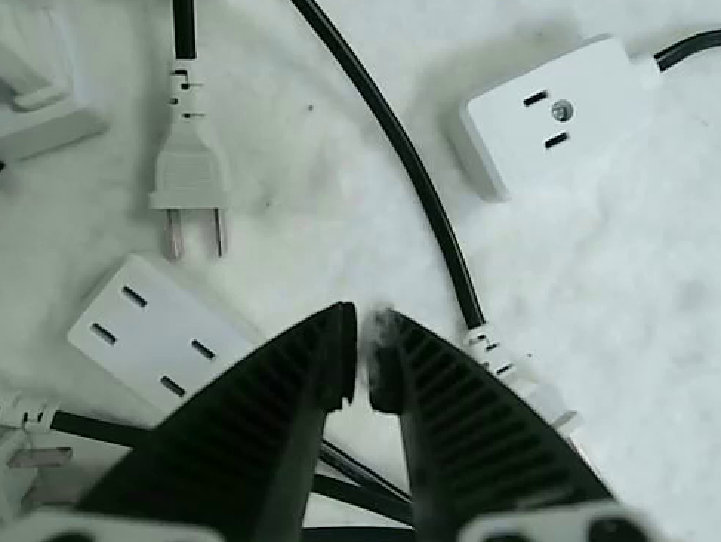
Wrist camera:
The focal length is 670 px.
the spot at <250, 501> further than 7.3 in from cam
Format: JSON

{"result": false}

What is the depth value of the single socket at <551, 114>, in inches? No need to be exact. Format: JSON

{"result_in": 7}

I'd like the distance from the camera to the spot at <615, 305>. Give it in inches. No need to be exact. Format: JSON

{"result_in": 7}

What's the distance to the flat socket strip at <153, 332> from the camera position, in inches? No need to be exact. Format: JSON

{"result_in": 7}

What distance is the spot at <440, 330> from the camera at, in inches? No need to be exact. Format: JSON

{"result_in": 8}

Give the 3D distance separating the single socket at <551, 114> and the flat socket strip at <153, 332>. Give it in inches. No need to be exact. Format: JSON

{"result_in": 5}

